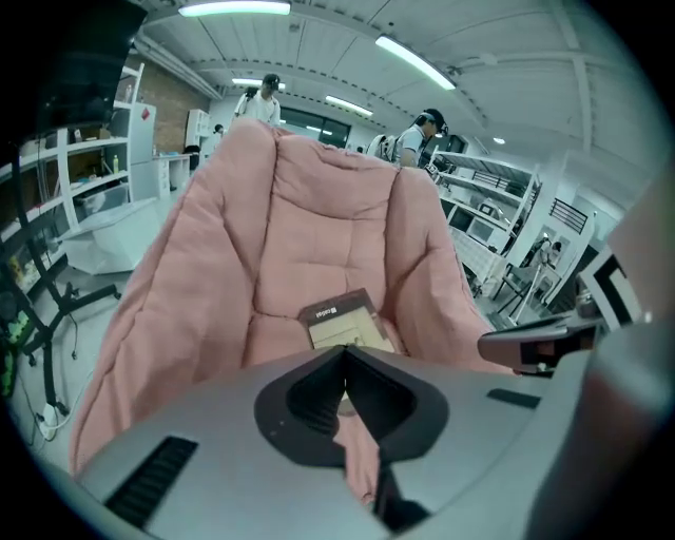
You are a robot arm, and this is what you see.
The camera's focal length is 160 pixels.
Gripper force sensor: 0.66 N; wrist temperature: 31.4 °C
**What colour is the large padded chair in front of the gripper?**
The chair is pink.

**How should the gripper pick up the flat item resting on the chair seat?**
Grip it gently by an edge.

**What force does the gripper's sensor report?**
The gripper force sensor reads 0.66 N.

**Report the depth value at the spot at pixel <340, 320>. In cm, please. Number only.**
34.7

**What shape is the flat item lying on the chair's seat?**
It is rectangular.

